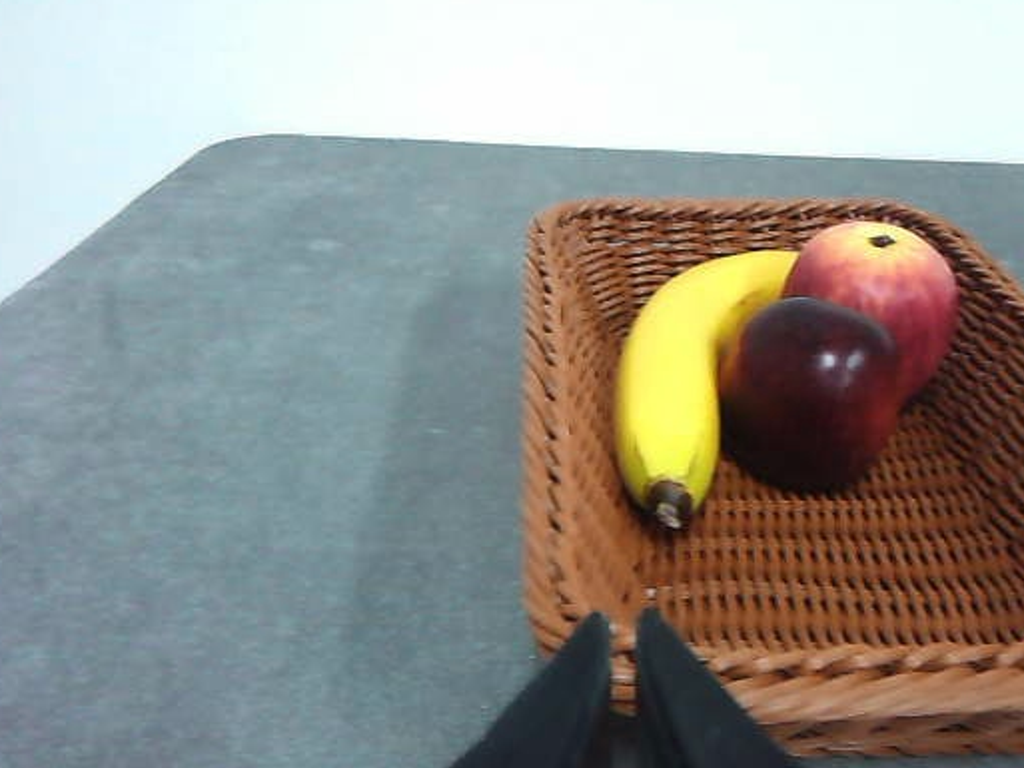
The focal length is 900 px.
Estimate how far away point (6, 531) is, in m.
0.306
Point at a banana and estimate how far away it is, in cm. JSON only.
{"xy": [669, 399], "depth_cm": 30.4}
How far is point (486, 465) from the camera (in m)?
0.350
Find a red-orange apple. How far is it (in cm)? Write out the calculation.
Position in the image: (881, 270)
Edge pixels: (816, 234), (947, 349)
Size in the image = √((947 - 816)² + (349 - 234)²) = 174 px
Real size ≈ 6.8 cm
Depth = focal length · real size / size in the image = 900 · 6.8 / 174 = 35.2 cm
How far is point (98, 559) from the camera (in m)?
0.297
